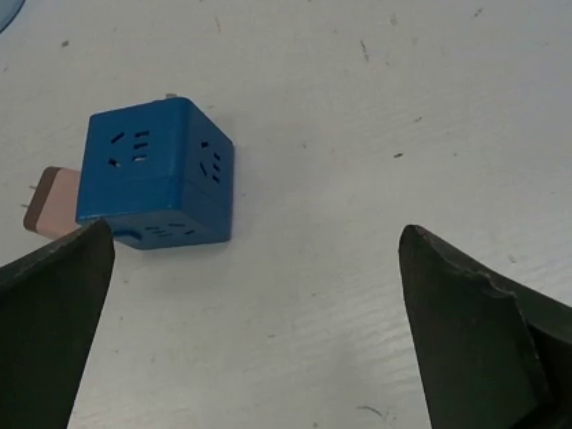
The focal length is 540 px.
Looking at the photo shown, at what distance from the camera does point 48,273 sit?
0.111 meters

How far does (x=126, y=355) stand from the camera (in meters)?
0.291

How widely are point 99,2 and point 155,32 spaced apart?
6.8 centimetres

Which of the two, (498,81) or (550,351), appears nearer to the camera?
(550,351)

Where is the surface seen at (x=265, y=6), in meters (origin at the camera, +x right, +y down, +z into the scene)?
(-0.013, -0.134, 0.336)

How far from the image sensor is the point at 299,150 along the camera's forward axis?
295 mm

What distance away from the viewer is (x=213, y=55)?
338mm

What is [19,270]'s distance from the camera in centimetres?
10.6

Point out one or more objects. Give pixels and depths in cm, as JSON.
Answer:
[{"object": "blue cube socket", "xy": [159, 177], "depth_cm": 24.7}, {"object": "small pink plug", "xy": [51, 200], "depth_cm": 30.8}]

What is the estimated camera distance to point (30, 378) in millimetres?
105

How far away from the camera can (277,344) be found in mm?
265

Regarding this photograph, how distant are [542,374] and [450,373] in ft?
0.129

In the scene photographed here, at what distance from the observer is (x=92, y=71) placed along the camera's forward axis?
0.370 metres

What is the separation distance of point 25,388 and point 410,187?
0.669 feet

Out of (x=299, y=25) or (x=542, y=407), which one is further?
(x=299, y=25)

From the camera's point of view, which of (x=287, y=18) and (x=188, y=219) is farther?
(x=287, y=18)

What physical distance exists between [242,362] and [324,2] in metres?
0.214

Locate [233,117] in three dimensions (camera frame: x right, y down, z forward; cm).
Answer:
(-3.1, -5.8, 31.7)
